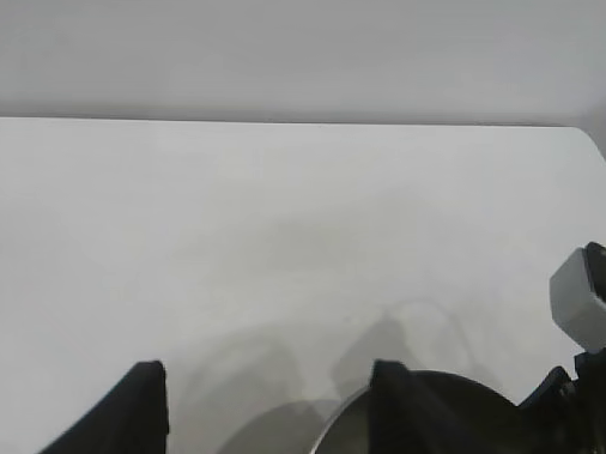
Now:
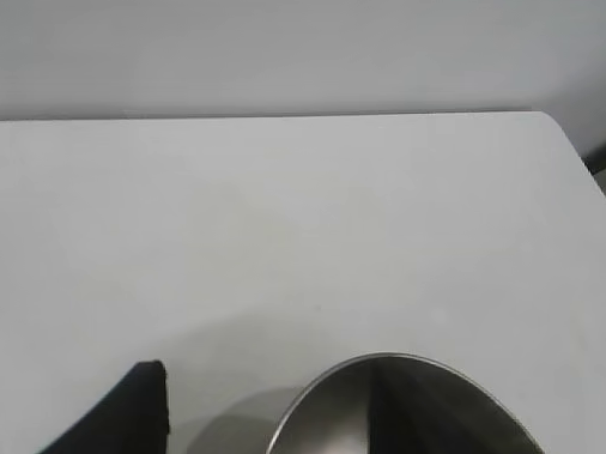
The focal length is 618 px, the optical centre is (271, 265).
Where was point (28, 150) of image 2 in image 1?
[62, 143]
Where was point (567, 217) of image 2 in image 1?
[601, 235]
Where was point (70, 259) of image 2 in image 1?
[101, 256]
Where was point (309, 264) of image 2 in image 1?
[341, 271]
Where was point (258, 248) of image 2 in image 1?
[290, 253]
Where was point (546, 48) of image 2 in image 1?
[586, 62]
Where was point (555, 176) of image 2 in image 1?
[588, 193]
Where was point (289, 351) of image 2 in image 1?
[320, 360]
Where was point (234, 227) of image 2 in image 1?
[266, 230]
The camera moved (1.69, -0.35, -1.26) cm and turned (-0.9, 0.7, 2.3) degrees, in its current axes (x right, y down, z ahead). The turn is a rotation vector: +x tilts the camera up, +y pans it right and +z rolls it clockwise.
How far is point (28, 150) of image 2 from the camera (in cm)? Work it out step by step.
In image 1: (62, 143)
Lens distortion: small
Without the rotation = (62, 143) rotated by (0.9, -0.7, -2.3) degrees = (48, 141)
Parallax in x = 48 - 28 = 20 px
Pixels from centre = 48 - 271 = -223 px
Depth = (focal length * move right - pixels from centre * move ahead) / parallax = (618 * 1.69 - (-223) * (-1.26)) / 20 = (1044.42 - 280.98) / 20 = 763.44 / 20 = 38.2 cm
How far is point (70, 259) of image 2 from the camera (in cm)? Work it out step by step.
In image 1: (101, 256)
Lens distortion: small
Without the rotation = (101, 256) rotated by (0.9, -0.7, -2.3) degrees = (92, 253)
Parallax in x = 92 - 70 = 22 px
Pixels from centre = 92 - 271 = -179 px
Depth = (focal length * move right - pixels from centre * move ahead) / parallax = (618 * 1.69 - (-179) * (-1.26)) / 22 = (1044.42 - 225.54) / 22 = 818.88 / 22 = 37.2 cm
